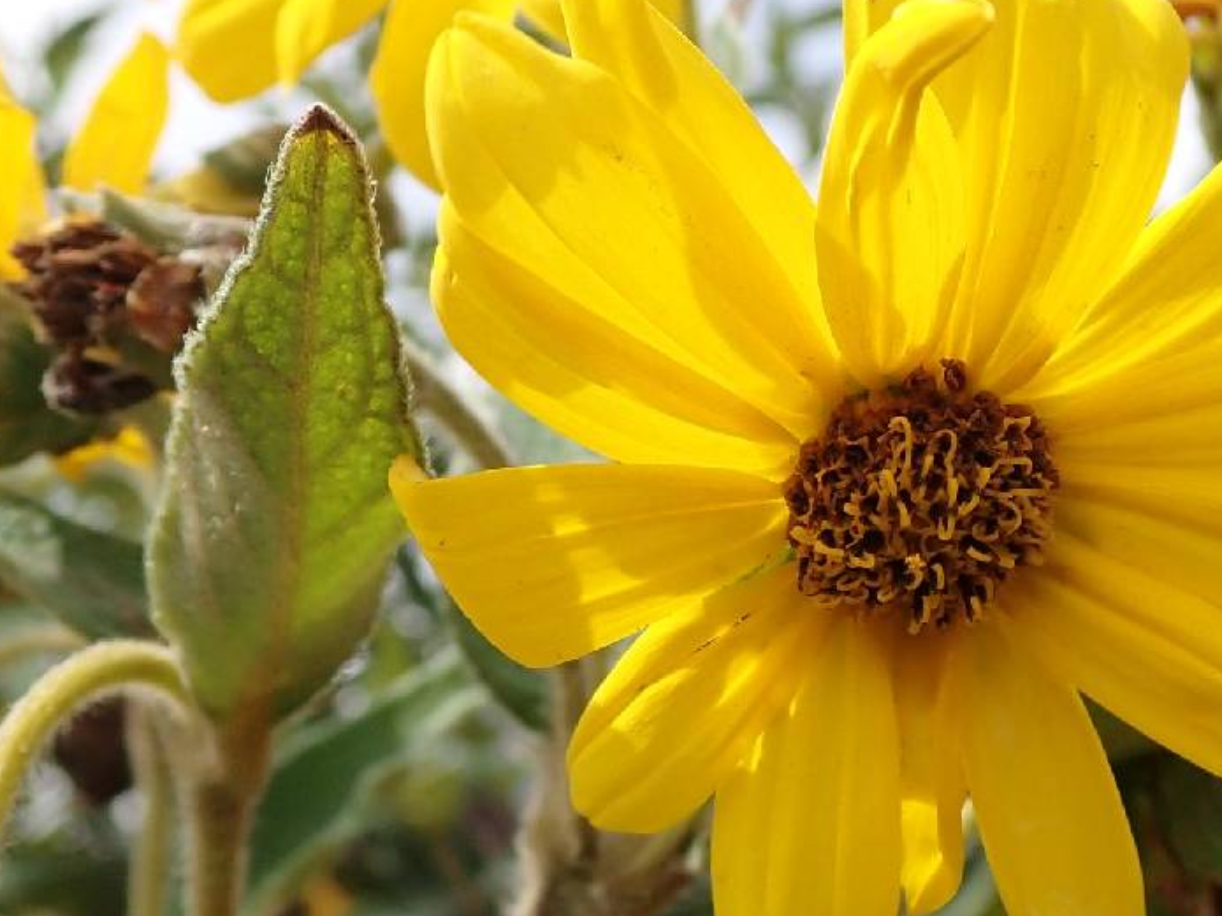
Taking its longest dimension, the green leaf at 283,445 measures about 1.3 inches.
Measured across, the green leaf at 283,445 comes to 0.5 inches.
The straight-line distance between the brown flower center at 922,500 and the green leaf at 283,445 is 1.5 inches.
For the brown flower center at 922,500, the width is 0.6 inches.
